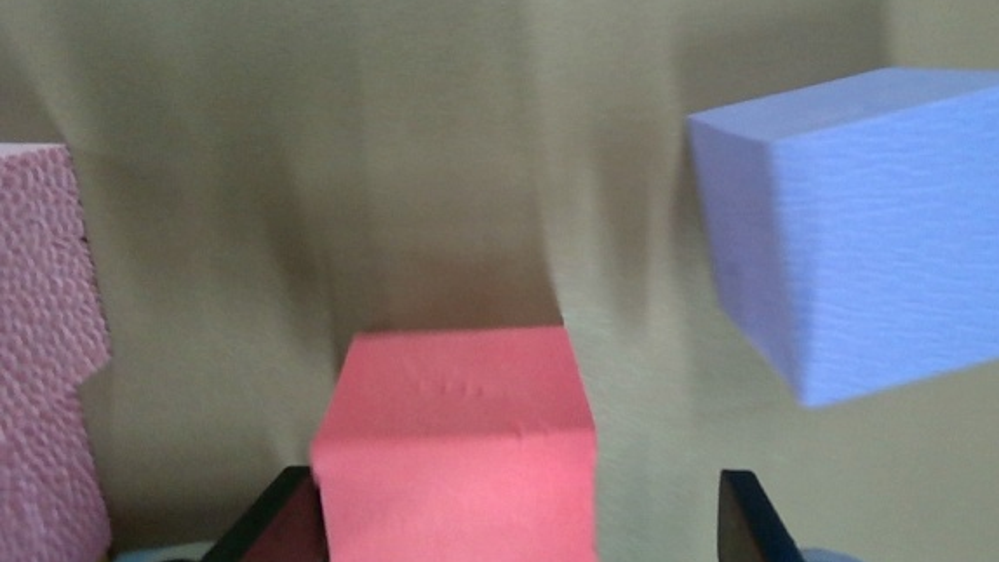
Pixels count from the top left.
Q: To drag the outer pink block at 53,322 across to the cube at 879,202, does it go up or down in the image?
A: Up.
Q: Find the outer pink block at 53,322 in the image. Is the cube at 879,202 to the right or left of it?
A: Right.
